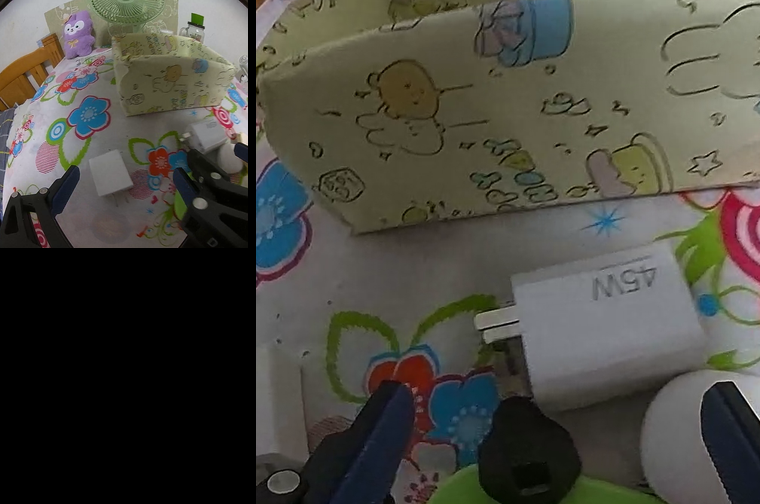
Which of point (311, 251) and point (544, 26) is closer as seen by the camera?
point (544, 26)

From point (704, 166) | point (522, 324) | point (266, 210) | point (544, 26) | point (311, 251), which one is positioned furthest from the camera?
point (266, 210)

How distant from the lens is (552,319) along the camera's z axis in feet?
0.471

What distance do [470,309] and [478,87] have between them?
3.36 inches

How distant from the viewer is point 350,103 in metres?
0.139

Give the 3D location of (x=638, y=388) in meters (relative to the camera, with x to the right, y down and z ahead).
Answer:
(0.041, 0.044, 0.140)

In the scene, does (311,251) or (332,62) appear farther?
(311,251)

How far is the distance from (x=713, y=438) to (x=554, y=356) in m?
0.055

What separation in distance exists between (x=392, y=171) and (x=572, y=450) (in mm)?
118

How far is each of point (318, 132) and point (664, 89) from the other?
11.8 cm

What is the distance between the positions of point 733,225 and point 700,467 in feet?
0.340

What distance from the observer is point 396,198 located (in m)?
0.185

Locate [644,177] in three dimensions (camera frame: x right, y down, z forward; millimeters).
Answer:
(53, -30, 175)

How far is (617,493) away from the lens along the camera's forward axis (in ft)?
0.414

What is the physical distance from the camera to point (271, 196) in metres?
0.244

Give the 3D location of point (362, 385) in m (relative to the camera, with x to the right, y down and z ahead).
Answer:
(-0.058, 0.052, 0.172)

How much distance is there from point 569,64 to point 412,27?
4.8cm

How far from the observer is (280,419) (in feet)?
0.491

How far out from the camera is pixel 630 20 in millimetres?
117

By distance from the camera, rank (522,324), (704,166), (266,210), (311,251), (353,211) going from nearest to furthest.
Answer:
1. (522,324)
2. (704,166)
3. (353,211)
4. (311,251)
5. (266,210)

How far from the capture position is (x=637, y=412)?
0.146 meters

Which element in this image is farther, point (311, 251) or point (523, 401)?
point (311, 251)

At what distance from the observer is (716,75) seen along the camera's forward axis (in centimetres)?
13.1
